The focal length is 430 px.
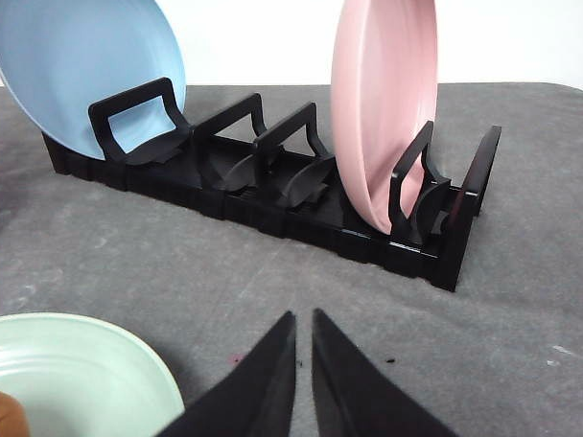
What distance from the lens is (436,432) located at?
69mm

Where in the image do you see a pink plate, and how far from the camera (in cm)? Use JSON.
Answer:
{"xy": [383, 99], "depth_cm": 34.6}

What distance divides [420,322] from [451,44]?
0.54 m

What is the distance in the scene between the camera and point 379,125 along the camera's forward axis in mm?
349

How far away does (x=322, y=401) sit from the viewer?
97 millimetres

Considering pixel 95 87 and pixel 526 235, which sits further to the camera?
pixel 95 87

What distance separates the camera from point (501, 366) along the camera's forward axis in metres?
0.25

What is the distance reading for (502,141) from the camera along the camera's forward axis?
19.93 inches

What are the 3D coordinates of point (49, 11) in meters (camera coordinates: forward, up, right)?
(0.400, 0.187, -0.219)

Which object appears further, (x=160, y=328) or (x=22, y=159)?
(x=22, y=159)

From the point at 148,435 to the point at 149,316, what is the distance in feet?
0.29

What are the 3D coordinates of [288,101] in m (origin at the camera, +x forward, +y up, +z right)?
(0.634, 0.171, -0.005)

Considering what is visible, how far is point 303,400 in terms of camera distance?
0.762 ft

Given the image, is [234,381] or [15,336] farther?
[15,336]

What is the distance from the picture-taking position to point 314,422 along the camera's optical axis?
22.1 cm

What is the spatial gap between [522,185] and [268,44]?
0.43 meters

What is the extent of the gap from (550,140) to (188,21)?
0.52 m

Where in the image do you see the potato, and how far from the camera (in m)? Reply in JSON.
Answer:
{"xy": [4, 420], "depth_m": 0.177}

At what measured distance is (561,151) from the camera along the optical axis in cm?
48.2
